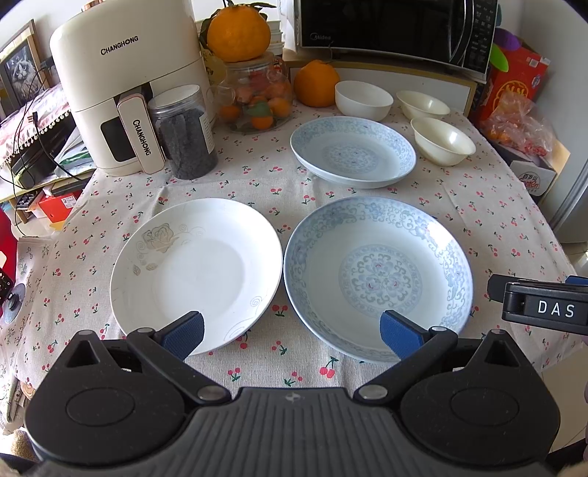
Find the real distance, not the image one, between the spot at (434, 249) and the spot at (491, 159).
32.0 centimeters
How far away from the viewer does the spot at (87, 307) sit?
24.6 centimeters
Depth estimate for the spot at (155, 81), please.
29.3 centimeters
In terms of distance to the camera, which is greater: the spot at (491, 159) or the spot at (434, 249)?
the spot at (491, 159)
What depth does the camera see the spot at (286, 27) at?
42.6 centimeters
